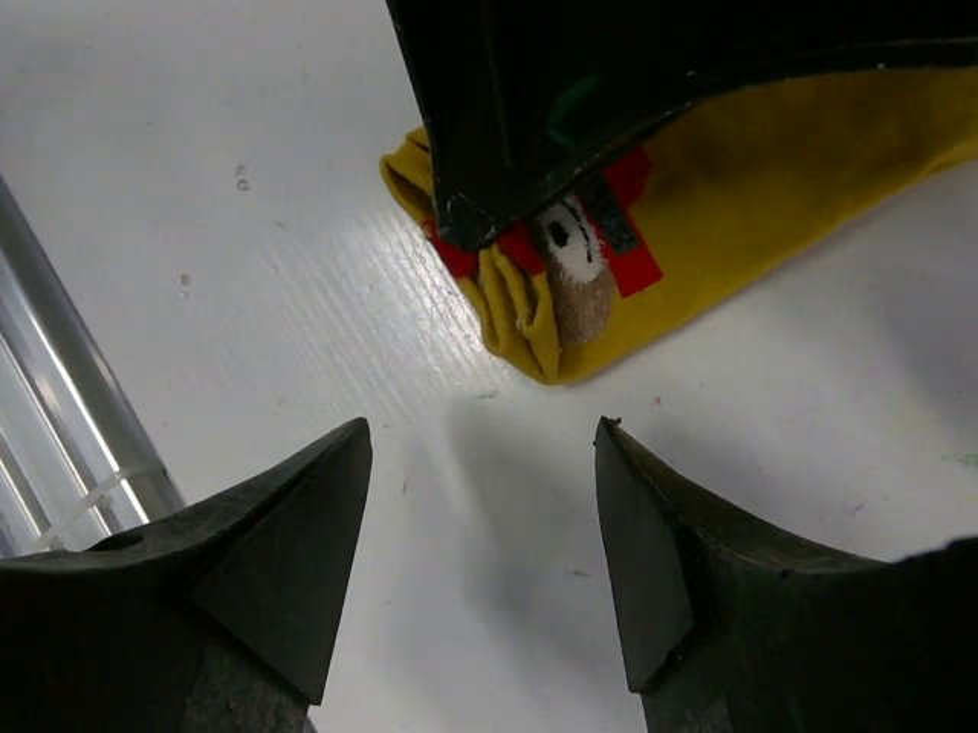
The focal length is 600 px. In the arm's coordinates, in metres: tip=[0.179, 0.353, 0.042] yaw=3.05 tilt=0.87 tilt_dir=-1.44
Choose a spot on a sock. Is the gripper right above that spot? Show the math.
Sock: at (749, 199)
Spot straight below the gripper: (511, 422)
Gap right in the image ≈ 0.065 m
Gap up in the image ≈ 0.059 m
Image right, in the arm's axes = (cos(yaw), sin(yaw)) = (cos(3.05), sin(3.05)) = (-0.996, 0.091)
Image up, in the arm's axes = (-sin(yaw), cos(yaw)) = (-0.091, -0.996)
Move = gap right × image right + gap up × image up = 0.065 × (-0.996, 0.091) + 0.059 × (-0.091, -0.996) = (-0.070, -0.053) m
New position = tip + move = (0.179, 0.353) + (-0.070, -0.053) = (0.109, 0.300) m
Distance to move = √((-0.070)² + (-0.053)²) = 0.088 m
Lined up (within 0.02 m)? 0.088 ≥ 0.02, so no
